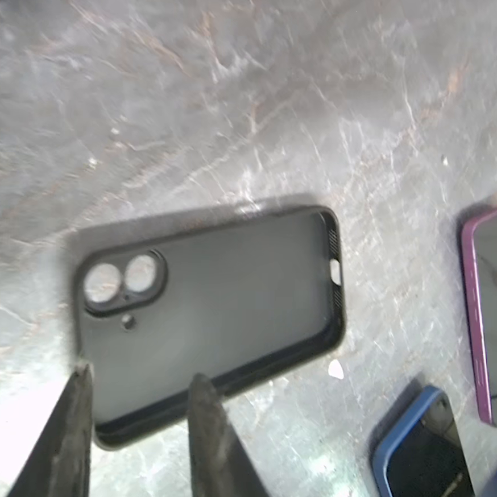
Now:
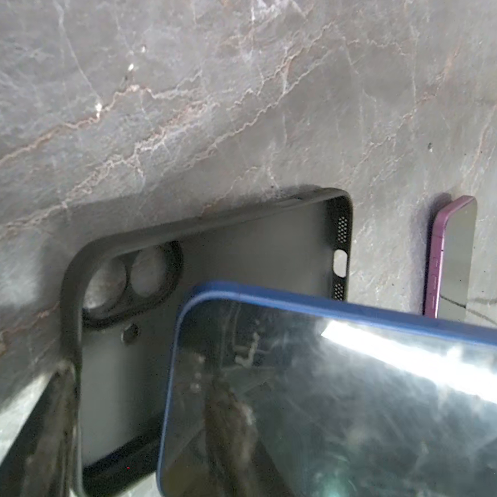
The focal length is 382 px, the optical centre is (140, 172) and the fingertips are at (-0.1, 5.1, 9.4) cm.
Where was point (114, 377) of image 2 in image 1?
[118, 357]
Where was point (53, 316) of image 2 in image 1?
[70, 307]
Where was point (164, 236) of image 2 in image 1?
[149, 248]
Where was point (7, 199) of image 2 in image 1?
[33, 226]
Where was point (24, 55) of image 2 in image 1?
[40, 135]
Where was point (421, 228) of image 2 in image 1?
[447, 239]
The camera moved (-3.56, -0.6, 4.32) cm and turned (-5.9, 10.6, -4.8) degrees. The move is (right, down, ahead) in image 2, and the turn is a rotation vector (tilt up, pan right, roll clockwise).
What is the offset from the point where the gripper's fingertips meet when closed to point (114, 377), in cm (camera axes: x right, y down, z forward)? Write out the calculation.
In image 1: (118, 357)
Lens distortion: small
With the camera's turn undone = (118, 357) rotated by (5.9, -10.6, 4.8) degrees = (34, 310)
Shift in x = 34 − 114 = -80 px
Pixels from centre = 34 − 140 = -106 px
Depth = (focal length × move right − pixels from centre × move ahead) ÷ shift = (382 × (-3.56) − (-106) × 4.32) ÷ (-80) = (-1359.92 − (-457.92)) ÷ (-80) = -902 ÷ (-80) = 11.3 cm
Right of the camera ≈ -0.8 cm
Down from the camera ≈ 5.7 cm
From the fingertips = (right, down, depth) − fingertips = (-0.8, 5.7, 11.3) − (-0.1, 5.1, 9.4) = (-0.7, 0.6, 1.9) cm
If I closed now, would that point be between the fingertips? maybe
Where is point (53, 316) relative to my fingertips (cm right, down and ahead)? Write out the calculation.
In image 1: (70, 307)
Lens distortion: small
With the camera's turn undone = (70, 307) rotated by (5.9, -10.6, 4.8) degrees = (-13, 261)
Shift in x = -13 − 53 = -66 px
Pixels from centre = -13 − 140 = -153 px
Depth = (focal length × move right − pixels from centre × move ahead) ÷ shift = (382 × (-3.56) − (-153) × 4.32) ÷ (-66) = (-1359.92 − (-660.96)) ÷ (-66) = -698.96 ÷ (-66) = 10.6 cm
Right of the camera ≈ -2.4 cm
Down from the camera ≈ 3.7 cm
From the fingertips = (right, down, depth) − fingertips = (-2.4, 3.7, 10.6) − (-0.1, 5.1, 9.4) = (-2.3, -1.4, 1.2) cm
If I closed now, would that point be between the fingertips? no
